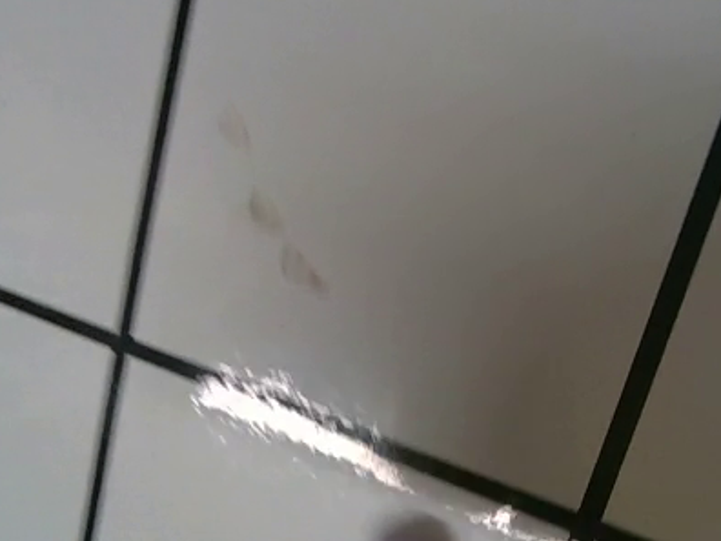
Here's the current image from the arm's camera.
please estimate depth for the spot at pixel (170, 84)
Somewhere near 144 millimeters.
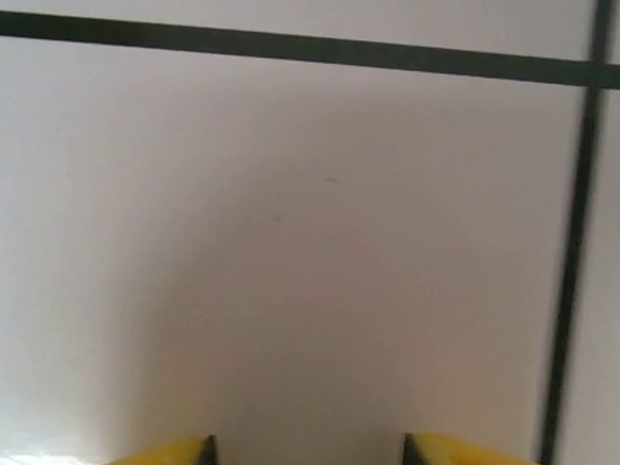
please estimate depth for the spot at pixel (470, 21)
Somewhere near 93 millimeters.
